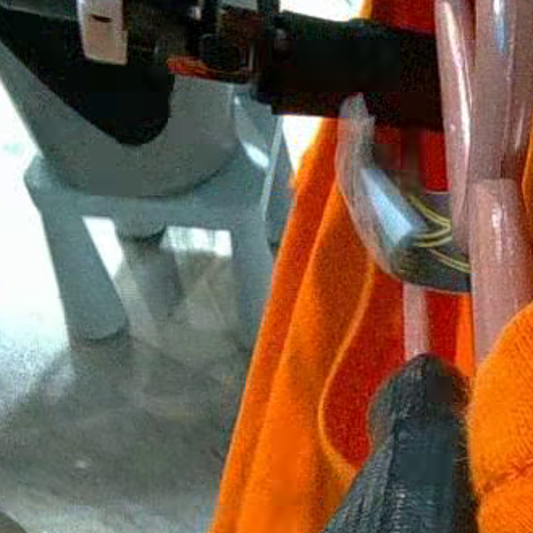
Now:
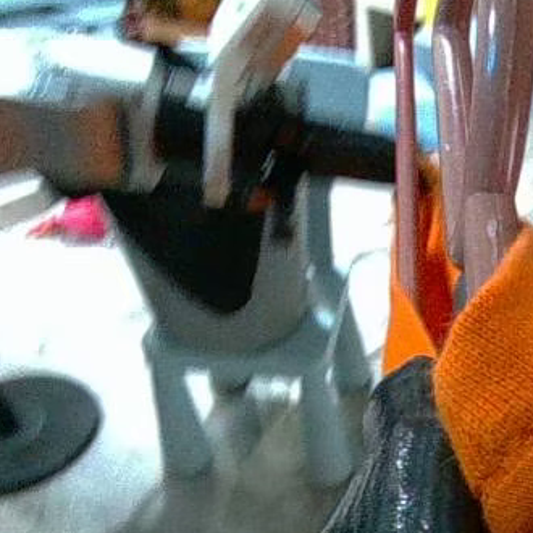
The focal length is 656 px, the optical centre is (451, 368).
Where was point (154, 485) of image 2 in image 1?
[58, 351]
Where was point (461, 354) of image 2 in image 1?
moved
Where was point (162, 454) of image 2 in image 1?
[64, 315]
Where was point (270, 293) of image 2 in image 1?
[190, 120]
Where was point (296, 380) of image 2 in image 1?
[223, 230]
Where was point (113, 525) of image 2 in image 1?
[12, 398]
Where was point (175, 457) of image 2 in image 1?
[81, 319]
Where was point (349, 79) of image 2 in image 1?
out of view
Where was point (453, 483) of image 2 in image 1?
on the gripper
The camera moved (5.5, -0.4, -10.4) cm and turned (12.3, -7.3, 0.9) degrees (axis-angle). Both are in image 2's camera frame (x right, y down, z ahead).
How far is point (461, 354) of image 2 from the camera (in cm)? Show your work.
Same point in image 1: it moved, so can't triangulate
Depth ~ 6.4 cm
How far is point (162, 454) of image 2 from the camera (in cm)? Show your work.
Same point in image 1: (64, 315)
Lens distortion: small
With the camera's turn undone = (64, 315) rotated by (-12.3, 7.3, -0.9) degrees = (168, 461)
Shift in y = 461 - 454 = 7 px, too small to triangulate
Depth ~ 114.5 cm
